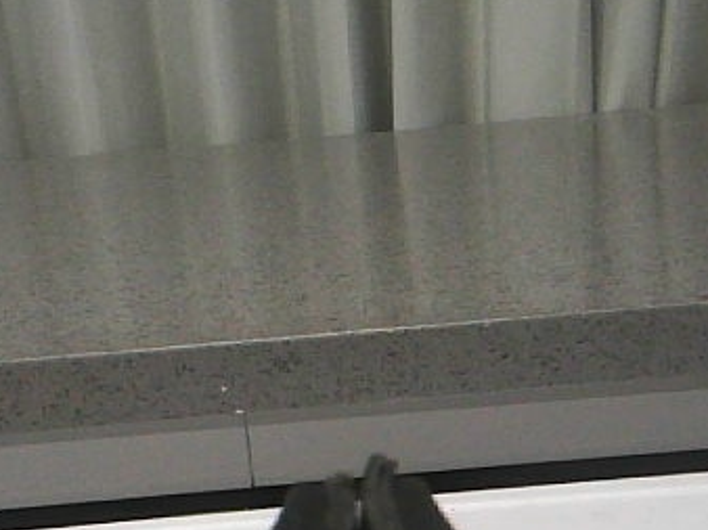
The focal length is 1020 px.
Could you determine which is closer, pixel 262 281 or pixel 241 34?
pixel 262 281

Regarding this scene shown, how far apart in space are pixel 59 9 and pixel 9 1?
71mm

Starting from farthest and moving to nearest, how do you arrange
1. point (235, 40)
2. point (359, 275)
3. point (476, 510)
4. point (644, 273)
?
point (235, 40)
point (359, 275)
point (644, 273)
point (476, 510)

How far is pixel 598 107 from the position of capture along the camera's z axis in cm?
113.5

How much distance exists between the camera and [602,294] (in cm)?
54.0

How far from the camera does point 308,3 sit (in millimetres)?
1108

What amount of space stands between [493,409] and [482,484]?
4.8 cm

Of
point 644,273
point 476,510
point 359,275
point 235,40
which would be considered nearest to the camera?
point 476,510

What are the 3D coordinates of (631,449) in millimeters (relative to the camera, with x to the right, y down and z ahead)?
(148, 98, 544)

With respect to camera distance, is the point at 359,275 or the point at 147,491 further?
the point at 359,275

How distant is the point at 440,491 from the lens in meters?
0.556

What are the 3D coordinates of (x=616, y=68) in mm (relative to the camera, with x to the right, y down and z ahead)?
(281, -210, 1112)

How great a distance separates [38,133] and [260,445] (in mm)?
741

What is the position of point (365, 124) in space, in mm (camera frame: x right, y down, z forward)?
(13, -154, 1138)

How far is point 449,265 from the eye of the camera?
61.8 cm

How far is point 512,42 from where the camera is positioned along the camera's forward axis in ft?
3.637

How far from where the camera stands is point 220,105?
1125mm

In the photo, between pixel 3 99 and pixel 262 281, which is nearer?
pixel 262 281

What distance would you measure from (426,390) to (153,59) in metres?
0.734

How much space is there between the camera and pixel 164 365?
522 millimetres

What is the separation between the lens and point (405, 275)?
608mm

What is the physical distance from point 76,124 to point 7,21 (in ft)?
0.430

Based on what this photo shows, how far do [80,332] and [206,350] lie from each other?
0.083m
